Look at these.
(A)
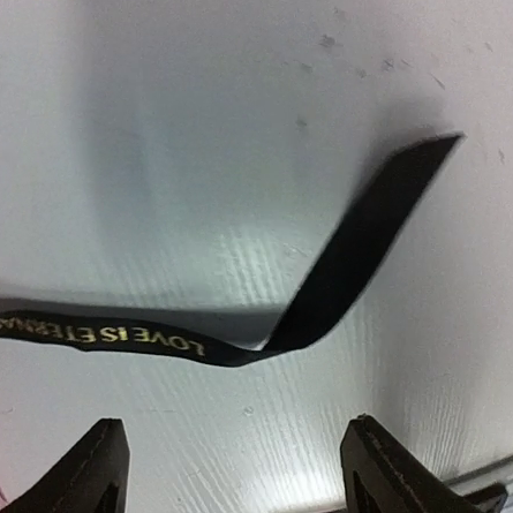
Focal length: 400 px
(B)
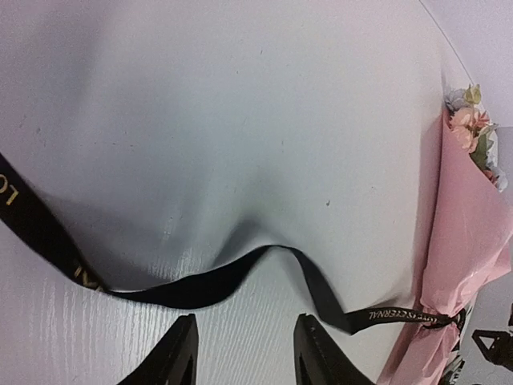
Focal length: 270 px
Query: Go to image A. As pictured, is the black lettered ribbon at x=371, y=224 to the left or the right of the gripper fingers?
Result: right
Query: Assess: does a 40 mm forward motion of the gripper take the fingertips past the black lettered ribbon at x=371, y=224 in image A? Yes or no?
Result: No.
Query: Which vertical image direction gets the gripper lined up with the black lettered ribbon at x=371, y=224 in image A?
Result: up
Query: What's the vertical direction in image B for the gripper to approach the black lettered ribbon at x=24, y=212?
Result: up
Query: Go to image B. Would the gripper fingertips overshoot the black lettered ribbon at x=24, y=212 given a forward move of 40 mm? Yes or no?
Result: Yes.
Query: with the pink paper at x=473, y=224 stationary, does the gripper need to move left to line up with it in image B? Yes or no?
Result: No.
